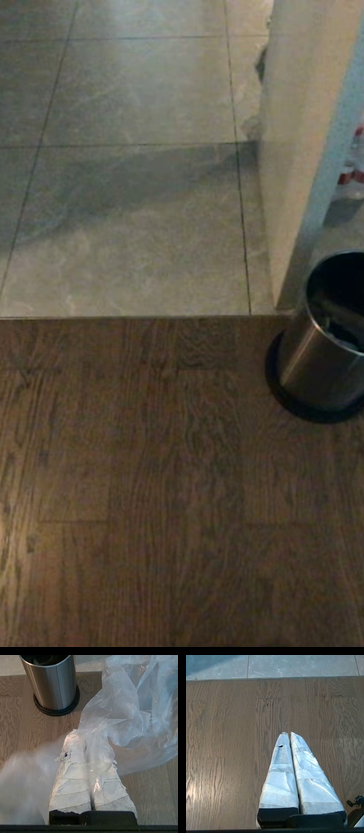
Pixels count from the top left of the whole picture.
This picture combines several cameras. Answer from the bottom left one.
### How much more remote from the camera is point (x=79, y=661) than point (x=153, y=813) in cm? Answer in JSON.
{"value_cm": 21.4}

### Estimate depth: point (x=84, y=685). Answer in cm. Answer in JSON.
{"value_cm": 83.7}

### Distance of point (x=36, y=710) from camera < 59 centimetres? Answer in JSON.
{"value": false}

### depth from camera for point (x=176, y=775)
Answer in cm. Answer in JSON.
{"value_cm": 72.3}

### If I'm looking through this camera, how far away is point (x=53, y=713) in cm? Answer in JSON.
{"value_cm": 74.7}

